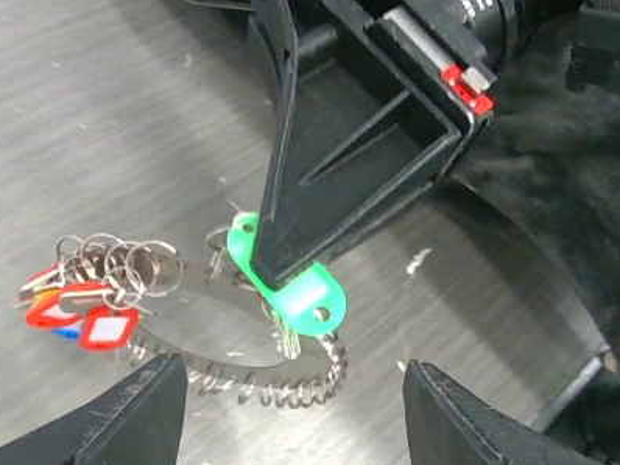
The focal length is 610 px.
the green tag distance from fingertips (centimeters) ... 5
